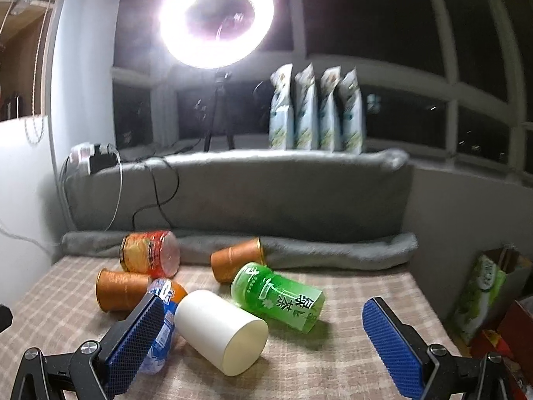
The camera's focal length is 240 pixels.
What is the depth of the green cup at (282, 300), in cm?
30.6
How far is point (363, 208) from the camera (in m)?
0.419
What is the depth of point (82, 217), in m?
0.503
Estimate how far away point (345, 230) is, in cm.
44.0
